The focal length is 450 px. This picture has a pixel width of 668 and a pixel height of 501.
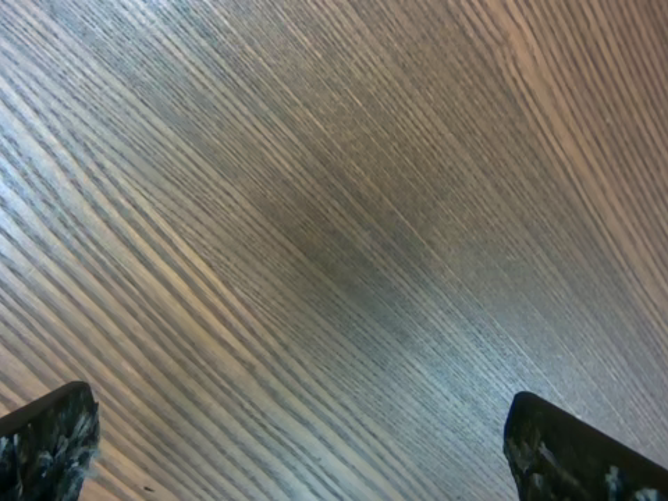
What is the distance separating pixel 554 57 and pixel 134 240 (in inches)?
6.24

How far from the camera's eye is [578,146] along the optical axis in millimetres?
171

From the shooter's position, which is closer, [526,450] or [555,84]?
[526,450]

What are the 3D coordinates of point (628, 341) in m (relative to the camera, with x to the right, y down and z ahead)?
(0.129, 0.040, 0.204)

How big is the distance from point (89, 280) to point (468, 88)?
14.8cm

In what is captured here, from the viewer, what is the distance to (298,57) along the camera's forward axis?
0.145 meters

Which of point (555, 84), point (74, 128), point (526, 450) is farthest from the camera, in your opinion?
point (555, 84)

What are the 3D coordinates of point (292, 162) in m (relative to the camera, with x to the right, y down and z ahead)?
(-0.014, -0.030, 0.155)

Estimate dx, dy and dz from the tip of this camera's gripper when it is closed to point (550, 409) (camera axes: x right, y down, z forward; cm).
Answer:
(4.6, -0.5, -1.1)

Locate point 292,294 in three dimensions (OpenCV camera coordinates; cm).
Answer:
(-1.6, 1.7, 17.0)

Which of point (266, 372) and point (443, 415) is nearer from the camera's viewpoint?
point (266, 372)

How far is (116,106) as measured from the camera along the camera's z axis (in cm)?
13.9

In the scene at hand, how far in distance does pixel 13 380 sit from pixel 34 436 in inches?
4.64

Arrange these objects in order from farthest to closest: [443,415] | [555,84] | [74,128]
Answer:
[443,415] → [555,84] → [74,128]

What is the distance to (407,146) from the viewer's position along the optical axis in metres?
0.160

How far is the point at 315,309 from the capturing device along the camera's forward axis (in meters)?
0.174

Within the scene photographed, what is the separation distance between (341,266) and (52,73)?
0.374ft

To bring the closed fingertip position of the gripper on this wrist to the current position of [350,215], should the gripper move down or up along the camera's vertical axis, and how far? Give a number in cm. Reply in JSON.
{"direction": "up", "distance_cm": 4.7}

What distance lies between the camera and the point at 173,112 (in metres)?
0.143

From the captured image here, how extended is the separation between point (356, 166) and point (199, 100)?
5.7cm

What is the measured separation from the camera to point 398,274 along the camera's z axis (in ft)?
0.574

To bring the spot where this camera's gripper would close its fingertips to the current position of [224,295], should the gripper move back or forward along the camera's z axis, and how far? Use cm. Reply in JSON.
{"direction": "forward", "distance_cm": 7.1}

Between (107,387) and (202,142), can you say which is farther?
(107,387)

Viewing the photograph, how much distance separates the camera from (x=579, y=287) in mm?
191

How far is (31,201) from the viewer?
14.3 centimetres

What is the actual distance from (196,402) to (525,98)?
16.8 centimetres

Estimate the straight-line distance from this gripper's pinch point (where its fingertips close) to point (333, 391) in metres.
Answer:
0.095
